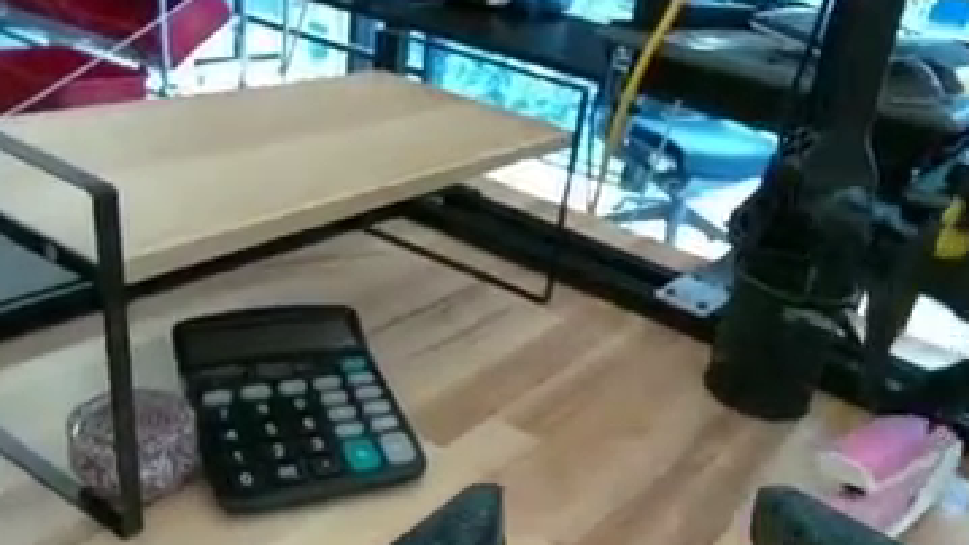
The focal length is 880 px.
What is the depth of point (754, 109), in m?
1.23
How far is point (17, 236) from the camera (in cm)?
39.5
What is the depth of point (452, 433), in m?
0.58
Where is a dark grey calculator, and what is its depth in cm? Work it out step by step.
Location: (306, 427)
Edges: (198, 425), (384, 379)
Apparent span = √((384 - 198)² + (425 - 379)²) = 192 px
True span ≈ 11.4 cm
Depth = focal length · true span / apparent span = 880 · 11.4 / 192 = 52.2 cm
